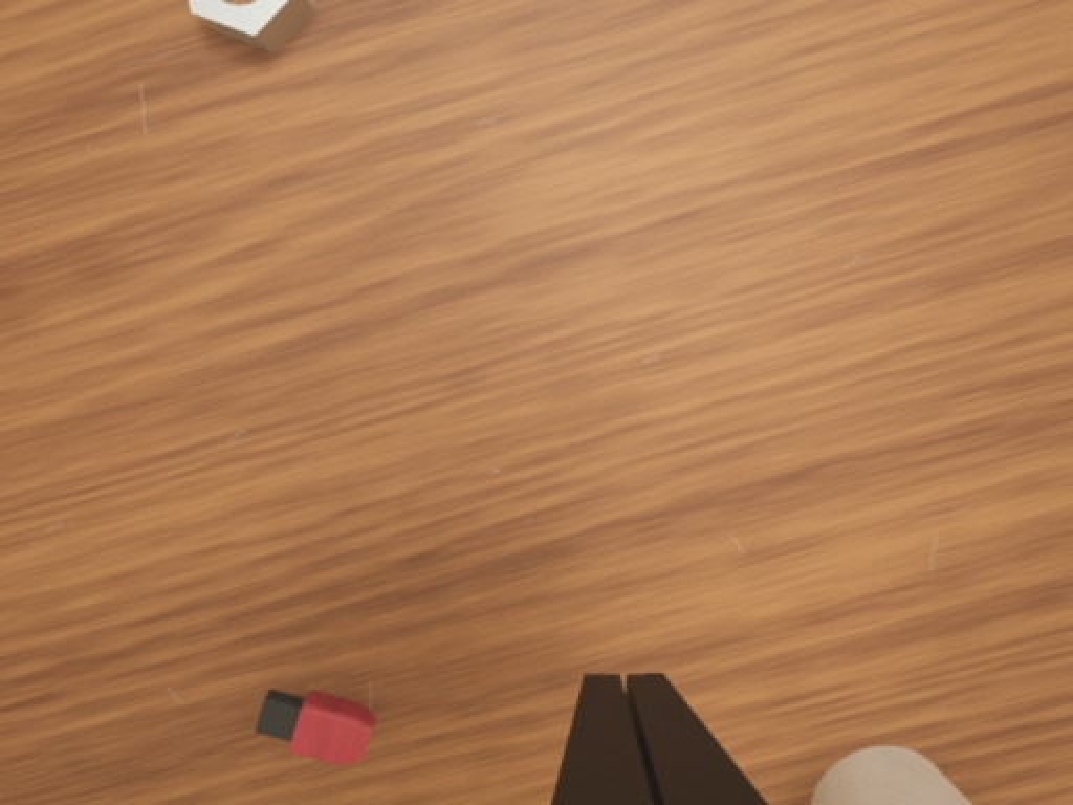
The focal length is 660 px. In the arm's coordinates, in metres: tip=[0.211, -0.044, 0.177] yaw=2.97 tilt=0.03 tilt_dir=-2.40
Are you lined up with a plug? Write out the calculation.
Plug: pixel (317, 726)
Going straight down, the gripper lands at: (562, 451)
Error right in the image ≈ -0.075 m
Error up in the image ≈ -0.083 m
Image right, in the arm's axes = (cos(yaw), sin(yaw)) = (cos(2.97), sin(2.97)) = (-0.985, 0.171)
Image up, in the arm's axes = (-sin(yaw), cos(yaw)) = (-0.171, -0.985)
Move = error right * image right + error up * image up = -0.075 * (-0.985, 0.171) + (-0.083) * (-0.171, -0.985) = (0.088, 0.069) m
Goal = tip + move = (0.211, -0.044) + (0.088, 0.069) = (0.299, 0.025) m
Length of the move = sqrt(0.088^2 + 0.069^2) = 0.112 m
Lined up (within 0.02 m)? 0.112 >= 0.02, so no
